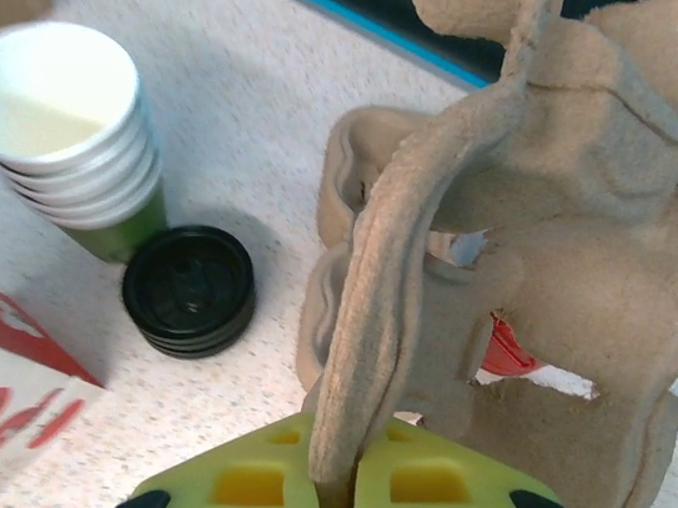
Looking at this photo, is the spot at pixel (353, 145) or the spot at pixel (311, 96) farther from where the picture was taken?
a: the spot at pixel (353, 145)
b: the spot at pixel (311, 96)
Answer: b
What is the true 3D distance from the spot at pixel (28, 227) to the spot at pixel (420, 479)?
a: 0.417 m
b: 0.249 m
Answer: a
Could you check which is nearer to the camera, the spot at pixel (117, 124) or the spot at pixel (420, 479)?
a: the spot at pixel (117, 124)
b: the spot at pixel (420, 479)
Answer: b
